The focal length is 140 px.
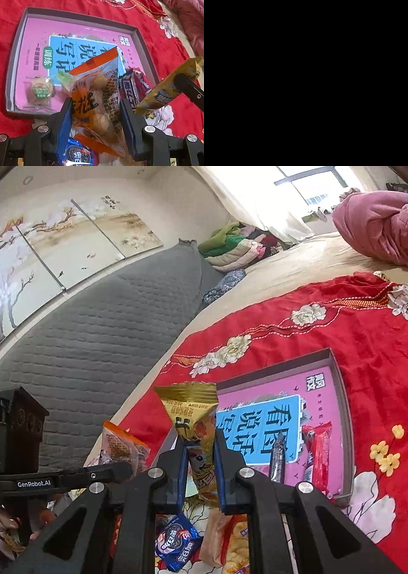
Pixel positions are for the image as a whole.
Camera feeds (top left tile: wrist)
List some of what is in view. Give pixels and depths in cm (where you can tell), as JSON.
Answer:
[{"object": "green sweet", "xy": [64, 79]}, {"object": "round wrapped pastry", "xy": [40, 90], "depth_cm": 20.0}, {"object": "blue Oreo pack", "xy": [76, 163], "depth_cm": 18.5}, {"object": "shallow box", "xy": [18, 50], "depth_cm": 22.9}]

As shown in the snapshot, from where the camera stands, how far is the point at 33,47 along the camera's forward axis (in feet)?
0.814

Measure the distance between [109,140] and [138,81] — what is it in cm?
22.1

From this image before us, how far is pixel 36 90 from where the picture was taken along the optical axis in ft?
0.644

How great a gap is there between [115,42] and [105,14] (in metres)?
0.102

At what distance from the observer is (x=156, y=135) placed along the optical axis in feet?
0.246

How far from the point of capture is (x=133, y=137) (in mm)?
78

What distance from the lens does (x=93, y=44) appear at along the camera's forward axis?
31.6cm

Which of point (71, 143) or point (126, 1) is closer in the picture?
point (71, 143)

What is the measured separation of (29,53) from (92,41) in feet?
0.478

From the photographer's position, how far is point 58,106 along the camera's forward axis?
8.88 inches

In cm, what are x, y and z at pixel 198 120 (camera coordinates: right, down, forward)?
(30.8, 13.1, 37.3)

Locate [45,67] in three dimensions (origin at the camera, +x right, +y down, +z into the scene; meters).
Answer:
(-0.102, -0.026, 0.244)

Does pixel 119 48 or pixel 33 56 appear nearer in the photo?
pixel 33 56

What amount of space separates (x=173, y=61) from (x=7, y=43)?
0.477 metres

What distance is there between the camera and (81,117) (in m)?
0.103

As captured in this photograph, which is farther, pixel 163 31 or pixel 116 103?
pixel 163 31

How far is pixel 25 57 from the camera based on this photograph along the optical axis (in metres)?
0.232
